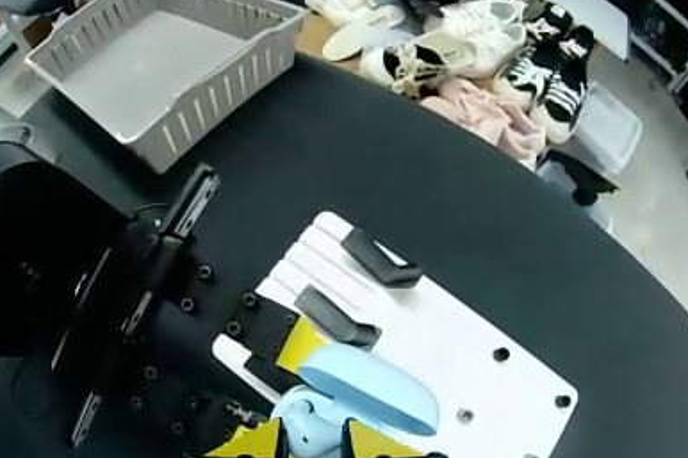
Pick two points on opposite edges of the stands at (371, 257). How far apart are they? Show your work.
True span ~ 6.6 cm
Edges: (344, 239), (415, 285)
Apparent span = sqrt((415 - 344)**2 + (285 - 239)**2) = 85 px
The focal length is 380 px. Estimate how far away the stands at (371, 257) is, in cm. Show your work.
Distance = focal length * true span / apparent span = 380 * 6.6 / 85 = 29.5 cm
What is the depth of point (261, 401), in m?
0.290
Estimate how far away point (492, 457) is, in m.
0.266
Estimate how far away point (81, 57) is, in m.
0.427
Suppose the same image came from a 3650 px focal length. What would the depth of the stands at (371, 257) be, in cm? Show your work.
Distance = focal length * true span / apparent span = 3650 * 6.6 / 85 = 283.4 cm
